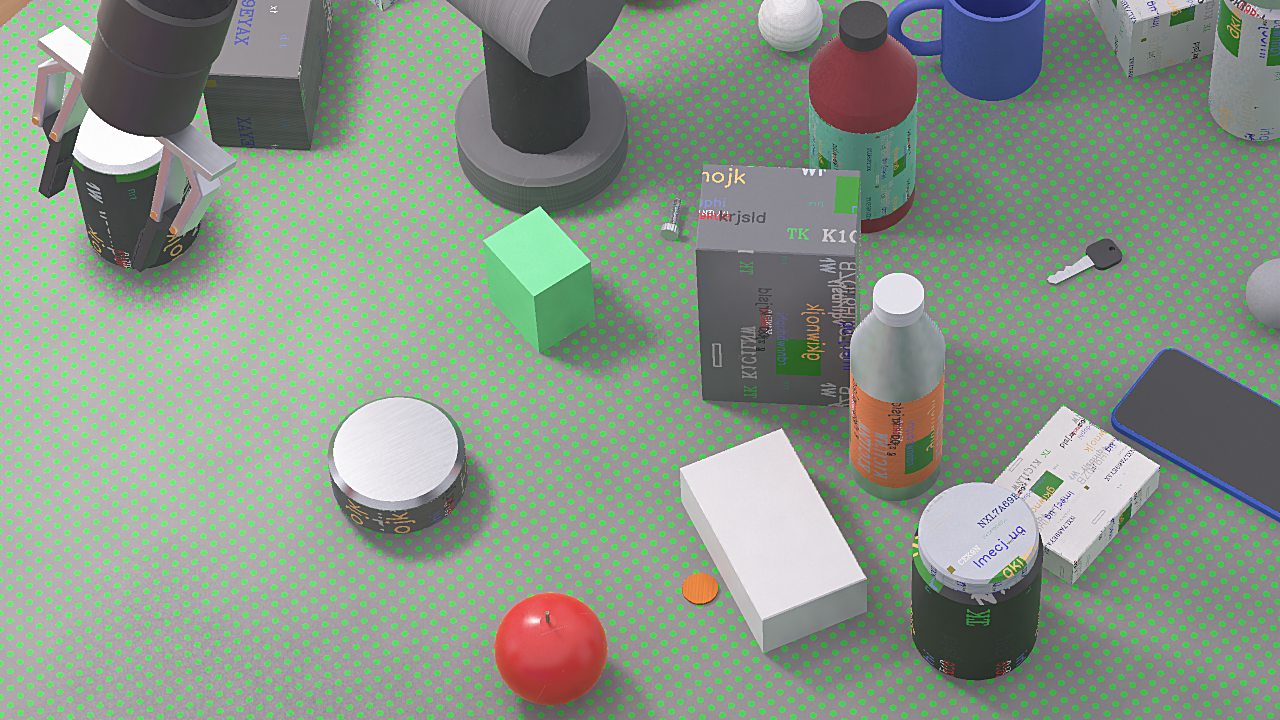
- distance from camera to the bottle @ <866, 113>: 2.74 meters
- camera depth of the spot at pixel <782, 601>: 2.64 meters
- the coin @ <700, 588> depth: 2.69 meters
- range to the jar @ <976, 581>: 2.56 meters
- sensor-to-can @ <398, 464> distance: 2.71 meters
